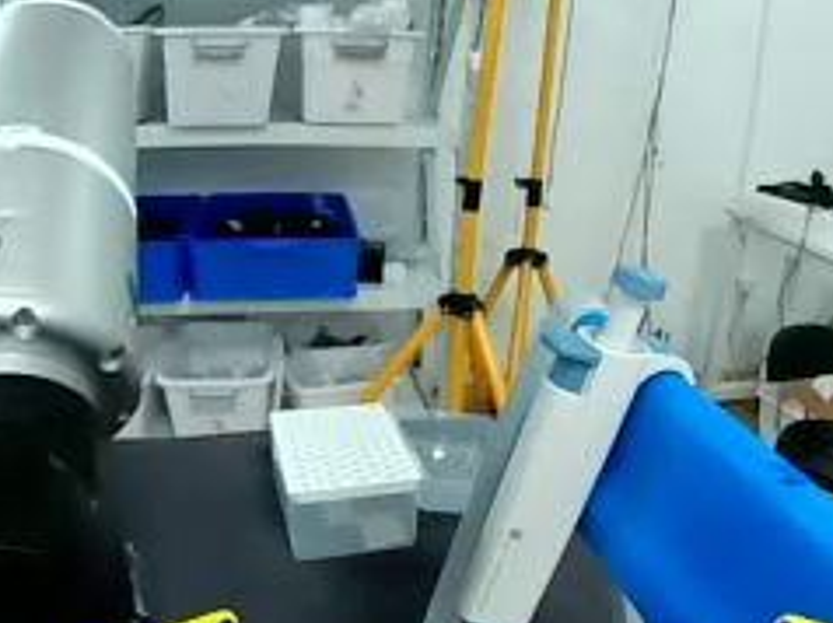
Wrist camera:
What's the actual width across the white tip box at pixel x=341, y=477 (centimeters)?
10.8 cm
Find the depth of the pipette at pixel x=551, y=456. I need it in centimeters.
24.8 cm
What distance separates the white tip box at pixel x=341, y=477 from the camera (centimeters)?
53.8 cm
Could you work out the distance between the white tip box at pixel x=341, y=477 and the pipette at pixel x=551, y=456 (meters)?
0.327 m
